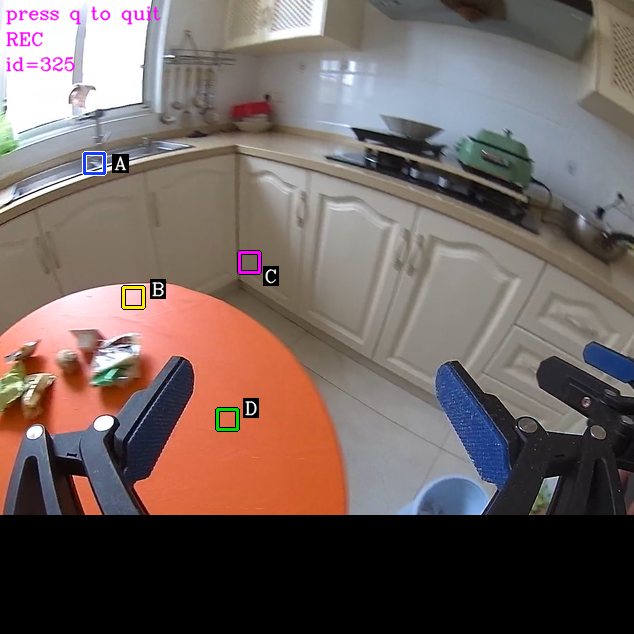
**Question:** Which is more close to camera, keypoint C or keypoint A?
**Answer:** Keypoint A.

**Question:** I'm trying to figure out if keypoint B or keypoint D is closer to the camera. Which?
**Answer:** Keypoint D.

